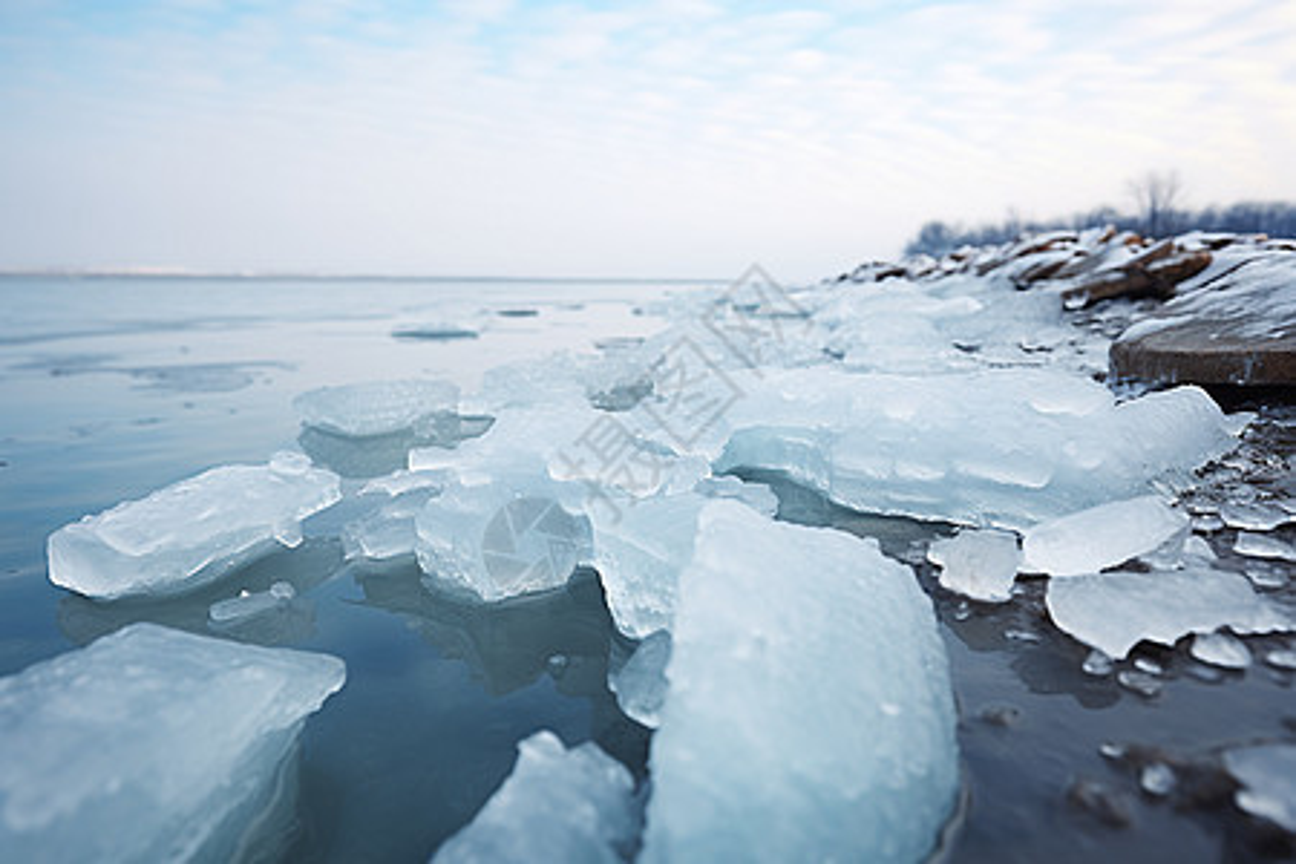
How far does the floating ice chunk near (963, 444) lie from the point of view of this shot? about 158.4 cm
